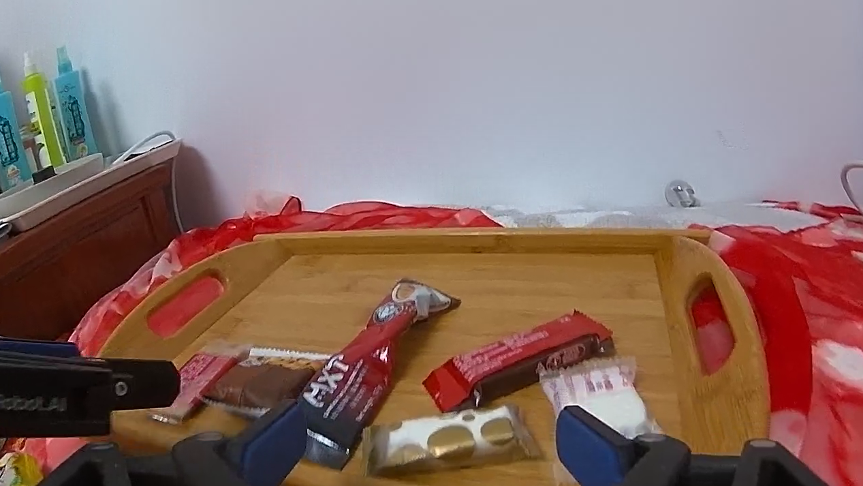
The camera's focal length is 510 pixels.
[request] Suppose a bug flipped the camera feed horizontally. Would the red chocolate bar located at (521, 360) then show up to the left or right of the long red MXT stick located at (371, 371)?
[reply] left
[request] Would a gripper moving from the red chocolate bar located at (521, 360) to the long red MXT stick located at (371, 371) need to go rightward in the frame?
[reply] no
